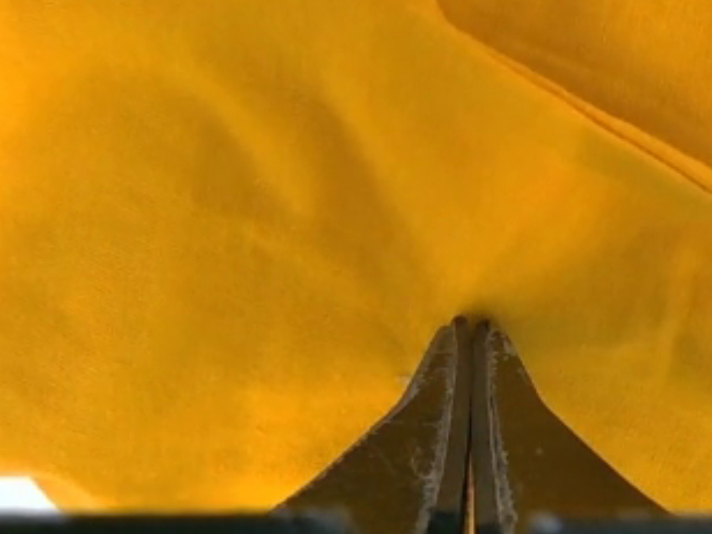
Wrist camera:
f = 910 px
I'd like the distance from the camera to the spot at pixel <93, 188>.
around 152 millimetres
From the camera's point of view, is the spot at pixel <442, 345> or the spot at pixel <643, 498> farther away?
the spot at pixel <442, 345>
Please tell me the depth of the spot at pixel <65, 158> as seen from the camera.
around 152 millimetres
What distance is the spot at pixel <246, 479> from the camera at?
around 157 millimetres
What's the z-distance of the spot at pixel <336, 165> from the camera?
around 142 millimetres
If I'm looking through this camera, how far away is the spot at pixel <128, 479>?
around 158 millimetres
